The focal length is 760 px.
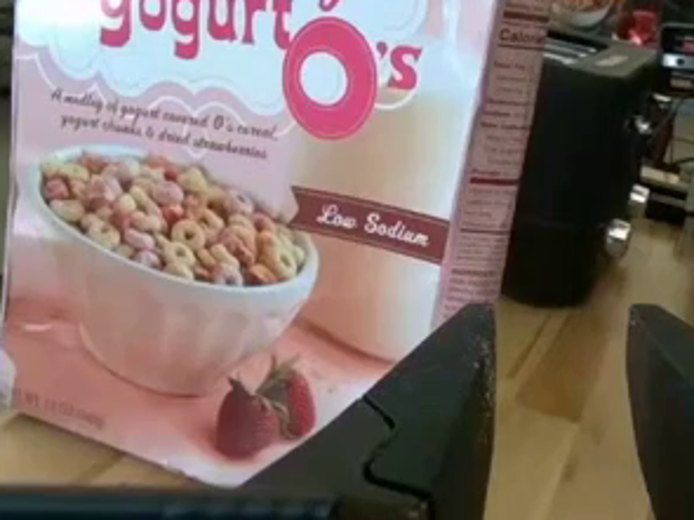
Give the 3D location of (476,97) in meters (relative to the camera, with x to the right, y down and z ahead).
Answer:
(0.044, -0.055, 0.253)

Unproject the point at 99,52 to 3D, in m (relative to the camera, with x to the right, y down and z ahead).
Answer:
(-0.093, -0.080, 0.313)

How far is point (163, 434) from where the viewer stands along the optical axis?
0.355m

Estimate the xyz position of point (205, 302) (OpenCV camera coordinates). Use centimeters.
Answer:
(-5.6, 1.7, 33.3)

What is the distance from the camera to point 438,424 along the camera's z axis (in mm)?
70

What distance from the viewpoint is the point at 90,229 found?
1.127 ft

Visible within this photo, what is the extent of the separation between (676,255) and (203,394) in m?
0.463

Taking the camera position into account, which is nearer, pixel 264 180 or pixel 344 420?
pixel 344 420

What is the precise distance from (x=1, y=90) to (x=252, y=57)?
398.0 centimetres

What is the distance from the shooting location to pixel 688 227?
2.277 ft

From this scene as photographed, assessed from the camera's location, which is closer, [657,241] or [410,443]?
[410,443]

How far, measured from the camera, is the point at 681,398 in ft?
0.257

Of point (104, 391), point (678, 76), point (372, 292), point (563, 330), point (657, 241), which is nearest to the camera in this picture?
point (372, 292)

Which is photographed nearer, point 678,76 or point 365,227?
point 365,227

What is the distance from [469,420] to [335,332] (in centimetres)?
23.8

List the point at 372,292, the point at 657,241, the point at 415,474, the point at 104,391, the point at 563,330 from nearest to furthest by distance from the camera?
the point at 415,474, the point at 372,292, the point at 104,391, the point at 563,330, the point at 657,241

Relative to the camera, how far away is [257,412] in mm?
337

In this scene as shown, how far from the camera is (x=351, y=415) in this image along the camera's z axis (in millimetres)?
74

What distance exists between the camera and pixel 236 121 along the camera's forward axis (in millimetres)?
300

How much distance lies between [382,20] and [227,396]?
172mm

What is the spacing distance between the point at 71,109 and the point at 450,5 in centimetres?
16.5

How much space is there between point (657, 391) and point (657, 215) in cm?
69.0

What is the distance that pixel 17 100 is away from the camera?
1.100 feet
